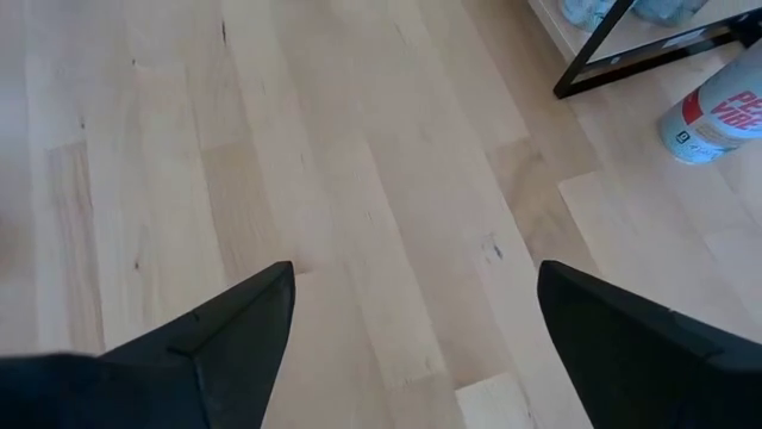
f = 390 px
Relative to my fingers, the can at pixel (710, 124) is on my right.
